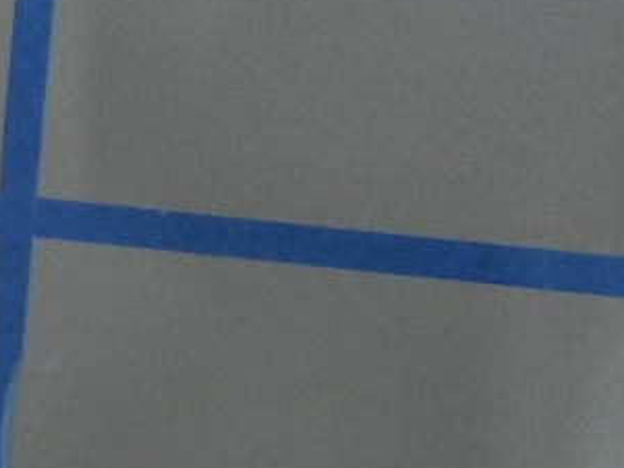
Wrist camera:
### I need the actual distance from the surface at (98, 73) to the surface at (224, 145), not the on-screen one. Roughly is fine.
4 centimetres

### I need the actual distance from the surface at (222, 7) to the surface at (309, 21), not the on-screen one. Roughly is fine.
2 centimetres

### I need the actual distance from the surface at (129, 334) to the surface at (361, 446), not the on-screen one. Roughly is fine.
7 centimetres

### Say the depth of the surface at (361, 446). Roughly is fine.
25 centimetres

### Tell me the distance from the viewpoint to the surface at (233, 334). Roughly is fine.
25 centimetres

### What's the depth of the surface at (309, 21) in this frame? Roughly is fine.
24 centimetres

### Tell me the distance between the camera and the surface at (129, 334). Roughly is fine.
25 centimetres

